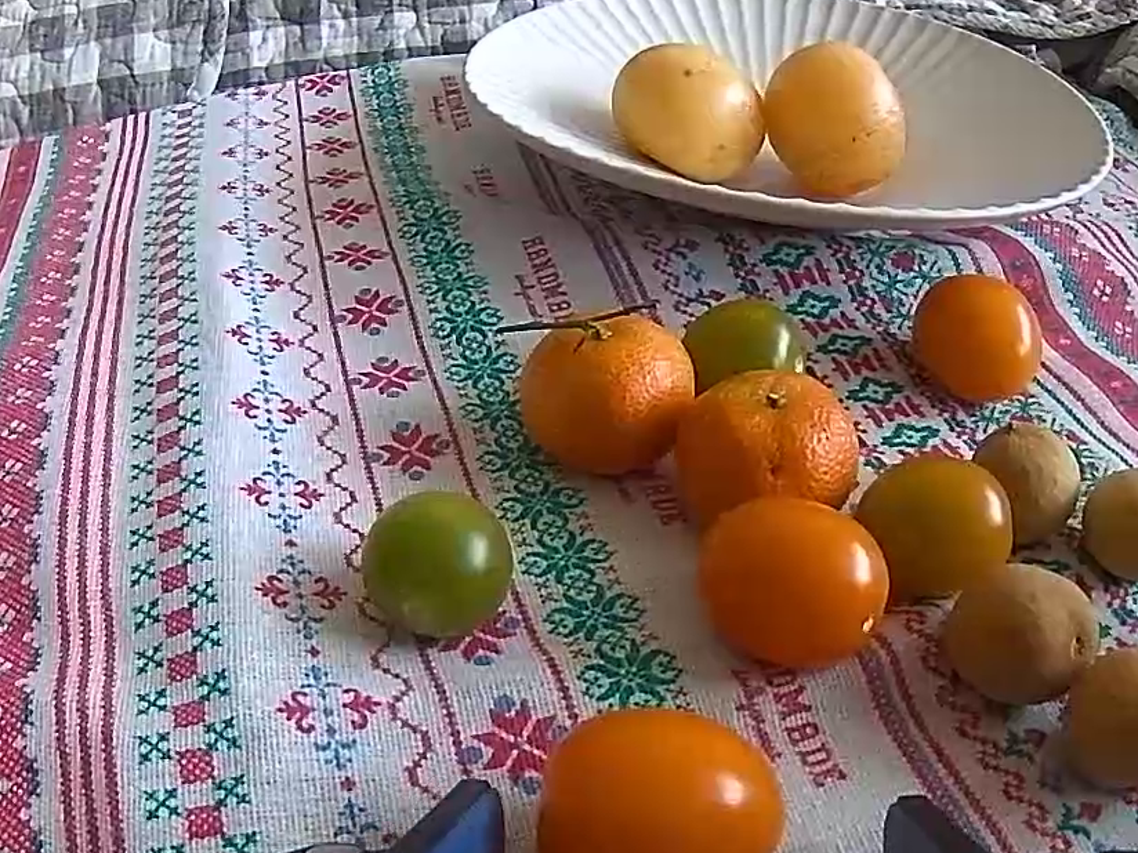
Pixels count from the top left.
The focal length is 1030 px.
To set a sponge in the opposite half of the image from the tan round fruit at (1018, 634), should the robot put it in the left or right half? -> Left
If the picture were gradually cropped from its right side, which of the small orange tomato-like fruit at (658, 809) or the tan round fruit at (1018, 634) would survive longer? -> The small orange tomato-like fruit
